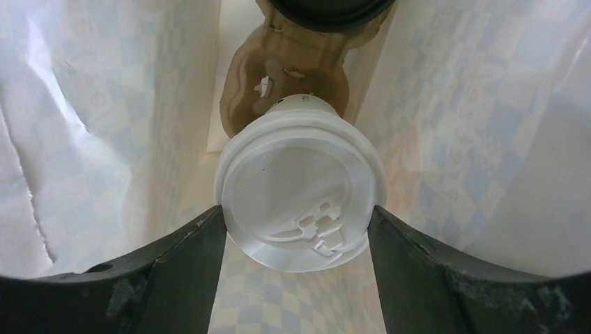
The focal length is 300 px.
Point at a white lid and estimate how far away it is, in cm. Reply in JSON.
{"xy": [300, 186], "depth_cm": 14.0}
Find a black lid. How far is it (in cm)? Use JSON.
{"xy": [323, 15], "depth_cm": 17.9}
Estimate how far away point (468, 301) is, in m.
0.060
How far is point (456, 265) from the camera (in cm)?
7.4
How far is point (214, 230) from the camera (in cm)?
12.5
